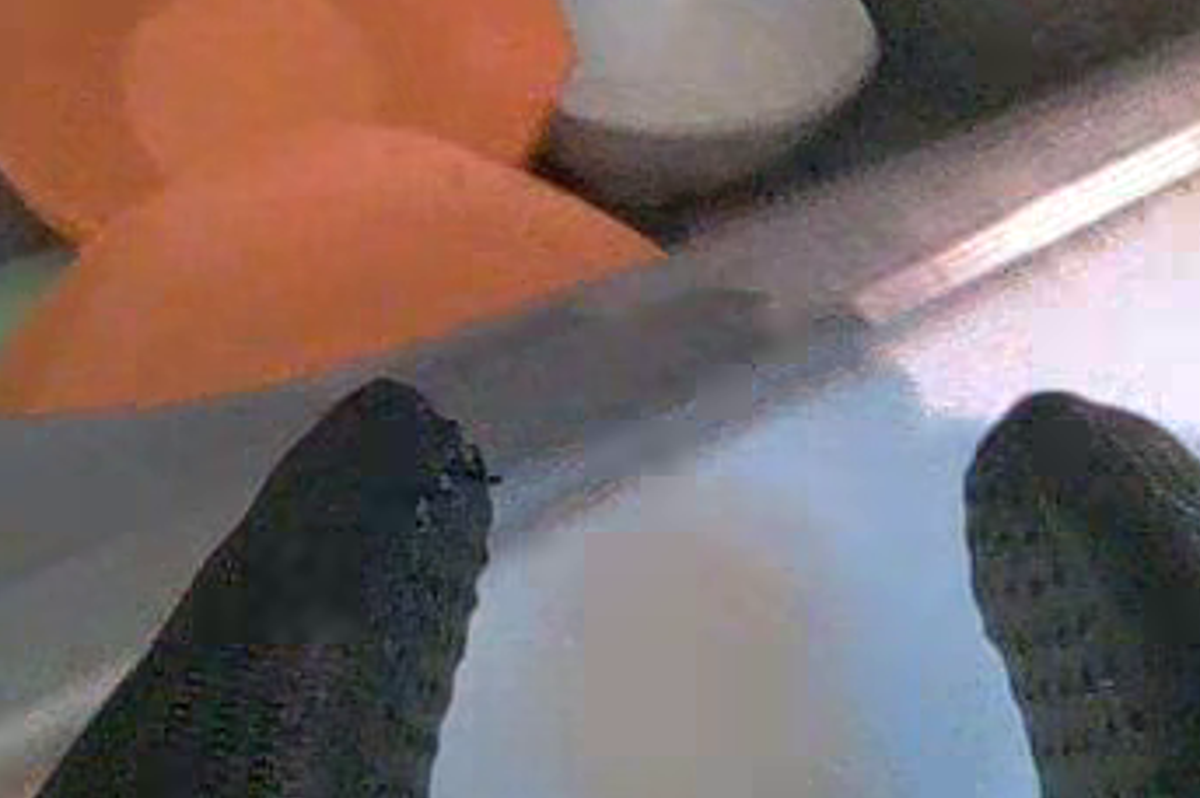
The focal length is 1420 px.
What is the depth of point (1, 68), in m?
0.435
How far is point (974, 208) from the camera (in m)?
0.197
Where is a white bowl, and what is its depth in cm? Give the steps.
Position in the image: (701, 40)
Endpoints: (575, 64), (879, 39)
Size in the image = √((879 - 575)² + (64 - 39)²) = 305 px
Real size ≈ 11.4 cm
Distance = focal length · real size / size in the image = 1420 · 11.4 / 305 = 53.1 cm
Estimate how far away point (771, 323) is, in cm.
17.6
